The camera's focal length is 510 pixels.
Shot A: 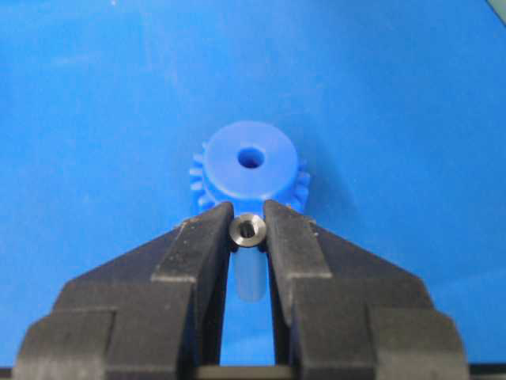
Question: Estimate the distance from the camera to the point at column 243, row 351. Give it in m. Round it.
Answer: 0.25 meters

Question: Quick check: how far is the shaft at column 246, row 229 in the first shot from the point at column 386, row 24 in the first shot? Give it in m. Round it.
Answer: 0.29 meters

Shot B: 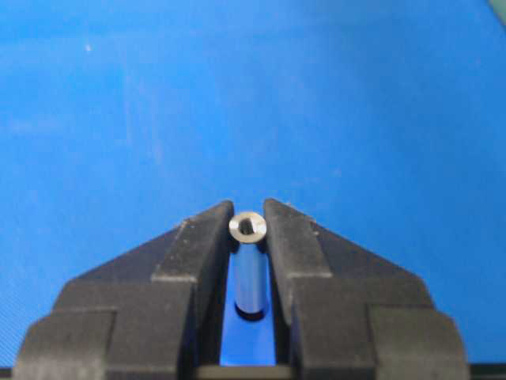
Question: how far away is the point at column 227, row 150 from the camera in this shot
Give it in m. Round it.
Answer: 0.29 meters

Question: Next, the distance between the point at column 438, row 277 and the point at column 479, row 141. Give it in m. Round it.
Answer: 0.10 meters

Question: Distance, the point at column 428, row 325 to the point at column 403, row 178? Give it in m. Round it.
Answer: 0.22 meters

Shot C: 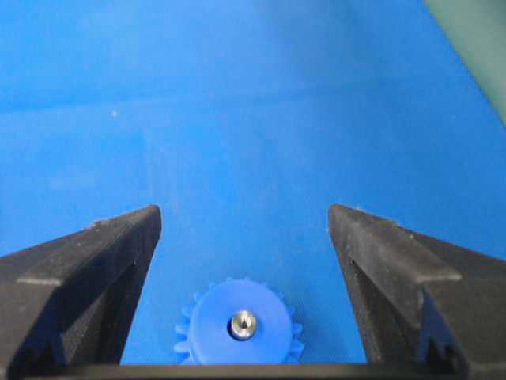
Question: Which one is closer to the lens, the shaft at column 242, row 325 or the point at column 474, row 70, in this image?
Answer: The shaft at column 242, row 325

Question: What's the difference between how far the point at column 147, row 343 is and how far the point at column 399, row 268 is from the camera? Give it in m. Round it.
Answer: 0.18 meters

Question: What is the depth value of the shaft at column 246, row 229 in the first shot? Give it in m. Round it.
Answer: 0.15 meters

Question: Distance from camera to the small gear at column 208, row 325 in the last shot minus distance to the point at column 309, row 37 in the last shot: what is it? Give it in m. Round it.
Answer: -0.19 meters

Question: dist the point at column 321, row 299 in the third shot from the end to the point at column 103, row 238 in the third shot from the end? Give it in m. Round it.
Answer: 0.22 meters

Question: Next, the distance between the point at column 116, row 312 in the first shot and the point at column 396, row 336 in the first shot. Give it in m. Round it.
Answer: 0.04 meters

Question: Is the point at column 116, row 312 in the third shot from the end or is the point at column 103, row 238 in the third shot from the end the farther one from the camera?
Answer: The point at column 103, row 238 in the third shot from the end

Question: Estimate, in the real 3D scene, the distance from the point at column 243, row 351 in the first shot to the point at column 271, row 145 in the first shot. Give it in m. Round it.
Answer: 0.10 meters

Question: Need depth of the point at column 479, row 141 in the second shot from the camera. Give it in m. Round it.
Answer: 0.30 meters

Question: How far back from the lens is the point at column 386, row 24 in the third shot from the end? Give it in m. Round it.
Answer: 0.38 meters

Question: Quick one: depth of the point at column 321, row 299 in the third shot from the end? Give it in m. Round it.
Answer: 0.08 meters

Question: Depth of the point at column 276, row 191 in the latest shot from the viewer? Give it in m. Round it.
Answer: 0.34 meters

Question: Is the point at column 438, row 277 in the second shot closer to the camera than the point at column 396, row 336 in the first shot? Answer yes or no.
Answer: No

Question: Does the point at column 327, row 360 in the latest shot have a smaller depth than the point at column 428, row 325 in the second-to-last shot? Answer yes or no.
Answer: No

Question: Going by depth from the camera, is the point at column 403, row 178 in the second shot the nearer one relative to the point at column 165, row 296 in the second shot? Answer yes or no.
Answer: No

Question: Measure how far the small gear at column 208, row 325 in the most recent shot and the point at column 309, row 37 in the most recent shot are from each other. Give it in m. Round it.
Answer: 0.28 meters

